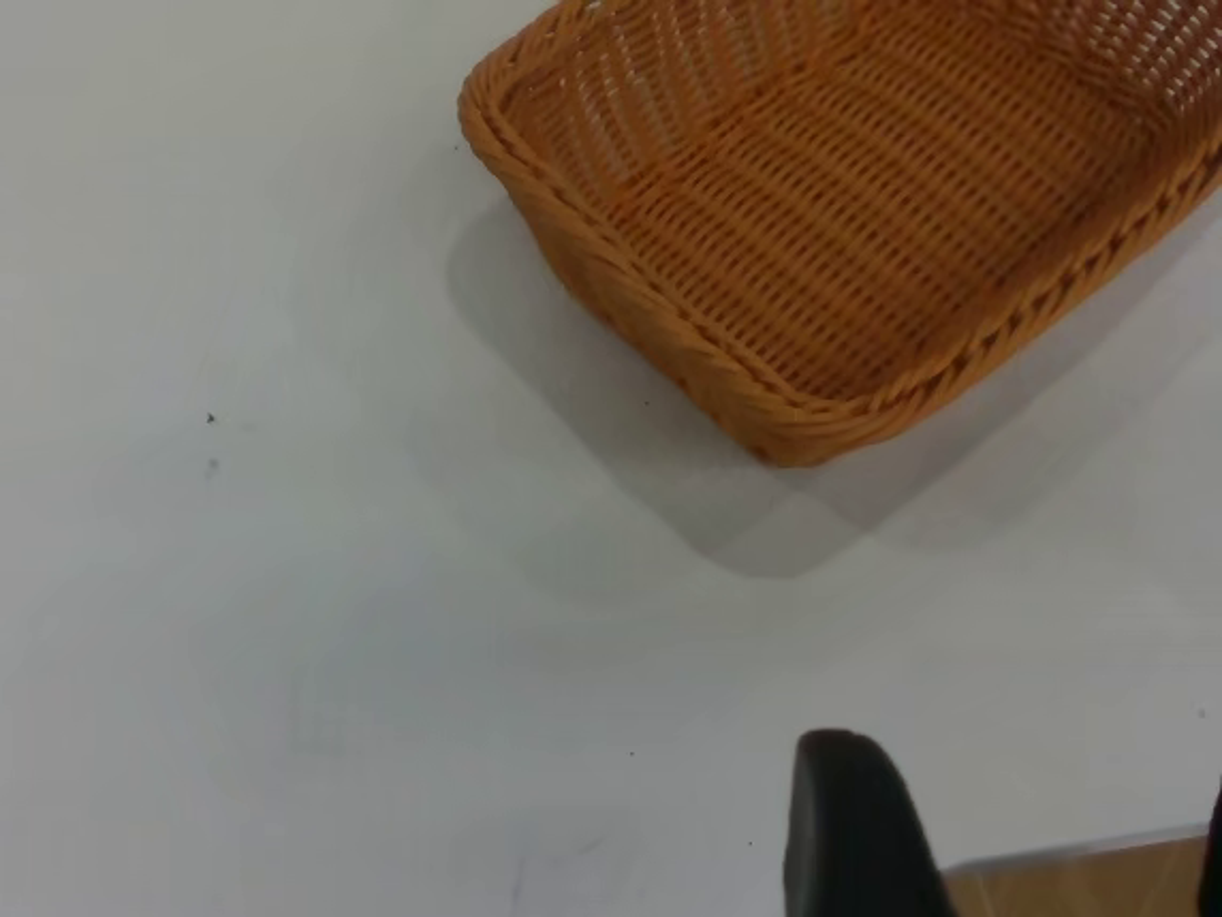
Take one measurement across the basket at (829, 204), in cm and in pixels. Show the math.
Real size ≈ 20.4 cm
Opposite edges: (535, 231), (1165, 231)
Size in the image = 1165 - 535 = 630 px
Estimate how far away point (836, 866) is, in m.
0.100
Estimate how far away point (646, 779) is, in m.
0.430
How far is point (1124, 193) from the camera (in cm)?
50.7
